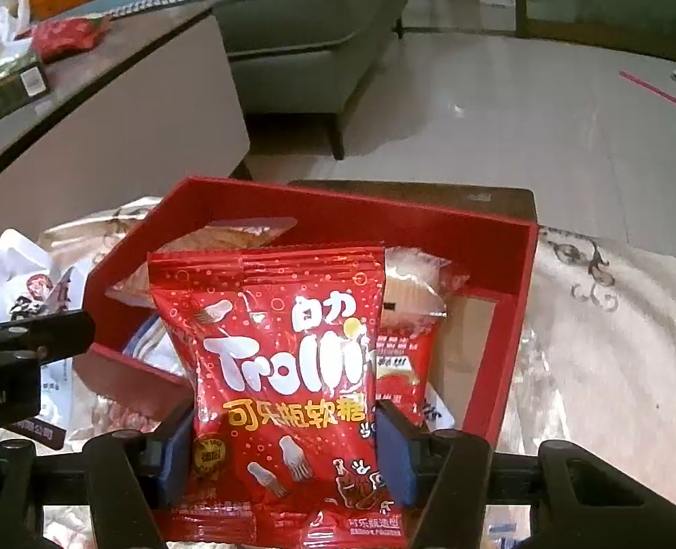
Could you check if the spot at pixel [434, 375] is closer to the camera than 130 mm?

No

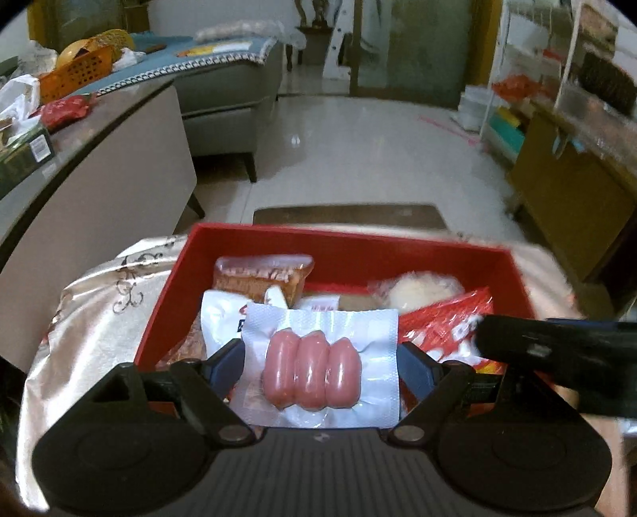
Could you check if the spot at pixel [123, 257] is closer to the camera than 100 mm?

No

